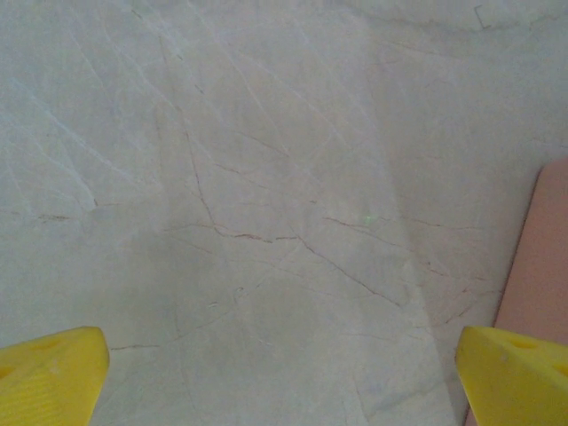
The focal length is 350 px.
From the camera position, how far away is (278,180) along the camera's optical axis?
153 millimetres

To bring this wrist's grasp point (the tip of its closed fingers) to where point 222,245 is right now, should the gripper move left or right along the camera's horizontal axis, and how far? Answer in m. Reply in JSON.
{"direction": "left", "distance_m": 0.024}

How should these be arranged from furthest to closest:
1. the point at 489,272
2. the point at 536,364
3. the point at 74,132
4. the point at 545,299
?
1. the point at 489,272
2. the point at 545,299
3. the point at 74,132
4. the point at 536,364

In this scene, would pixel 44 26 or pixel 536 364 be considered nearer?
pixel 536 364

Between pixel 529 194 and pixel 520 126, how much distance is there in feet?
0.127

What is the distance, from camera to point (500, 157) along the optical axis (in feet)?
0.616

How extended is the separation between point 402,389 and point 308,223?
0.089 m

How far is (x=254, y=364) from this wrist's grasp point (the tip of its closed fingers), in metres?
0.058

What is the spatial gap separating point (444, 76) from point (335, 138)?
7.4 centimetres

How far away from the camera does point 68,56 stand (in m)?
0.135

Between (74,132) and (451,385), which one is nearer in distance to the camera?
(74,132)

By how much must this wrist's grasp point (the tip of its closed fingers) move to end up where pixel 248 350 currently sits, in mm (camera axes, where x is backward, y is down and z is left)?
(-50, 21, 13)

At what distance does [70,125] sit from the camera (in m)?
0.132

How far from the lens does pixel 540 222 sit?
17.5 cm

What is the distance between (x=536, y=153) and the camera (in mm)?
195

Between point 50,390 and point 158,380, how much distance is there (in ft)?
0.219

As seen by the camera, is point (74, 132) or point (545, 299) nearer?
point (74, 132)

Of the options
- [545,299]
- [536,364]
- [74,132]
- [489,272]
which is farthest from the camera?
[489,272]

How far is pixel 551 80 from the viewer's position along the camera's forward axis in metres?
0.204

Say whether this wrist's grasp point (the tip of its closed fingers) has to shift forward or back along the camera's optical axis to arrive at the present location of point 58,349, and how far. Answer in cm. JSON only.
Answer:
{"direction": "back", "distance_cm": 1.7}

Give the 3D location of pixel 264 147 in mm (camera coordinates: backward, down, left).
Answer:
(-153, -29, 6)

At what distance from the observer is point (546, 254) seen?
165 millimetres

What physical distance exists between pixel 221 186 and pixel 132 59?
0.206 ft

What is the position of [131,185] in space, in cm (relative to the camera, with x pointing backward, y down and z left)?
(-13.6, -1.1, 5.8)

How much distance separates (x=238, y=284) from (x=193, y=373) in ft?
0.126

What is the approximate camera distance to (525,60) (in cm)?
19.9

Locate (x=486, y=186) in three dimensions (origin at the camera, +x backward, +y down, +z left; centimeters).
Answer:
(-18.3, -1.5, -11.0)
